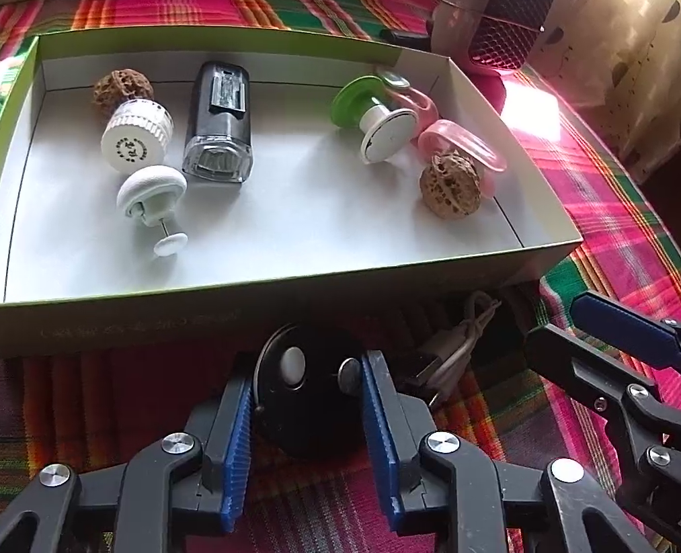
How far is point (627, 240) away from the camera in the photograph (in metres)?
0.269

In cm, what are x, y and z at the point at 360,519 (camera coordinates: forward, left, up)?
(11.5, -0.8, -7.7)

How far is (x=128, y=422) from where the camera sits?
0.106 m

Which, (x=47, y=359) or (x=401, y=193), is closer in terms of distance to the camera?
(x=47, y=359)

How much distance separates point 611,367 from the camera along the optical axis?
11.6 centimetres

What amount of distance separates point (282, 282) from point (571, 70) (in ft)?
2.500

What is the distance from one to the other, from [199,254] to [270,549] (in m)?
0.103

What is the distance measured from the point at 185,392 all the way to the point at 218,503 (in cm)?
5.8

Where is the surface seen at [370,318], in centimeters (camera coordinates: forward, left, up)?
(15.5, -1.1, -1.6)

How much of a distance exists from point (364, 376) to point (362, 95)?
141mm

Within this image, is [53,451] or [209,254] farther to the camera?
[209,254]

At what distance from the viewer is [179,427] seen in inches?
4.40

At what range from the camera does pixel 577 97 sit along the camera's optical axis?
61.9 cm

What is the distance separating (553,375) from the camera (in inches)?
5.31

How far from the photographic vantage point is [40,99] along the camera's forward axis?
0.150 metres

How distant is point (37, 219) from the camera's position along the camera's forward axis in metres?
0.125

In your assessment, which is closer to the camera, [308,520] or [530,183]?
[308,520]

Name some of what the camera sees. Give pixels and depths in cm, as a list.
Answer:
- black disc (308,407): 11.0 cm
- dark lighter (218,123): 15.2 cm
- pink clip (466,148): 19.9 cm
- box (119,323): 10.3 cm
- green spool (368,111): 18.6 cm
- walnut (114,89): 14.3 cm
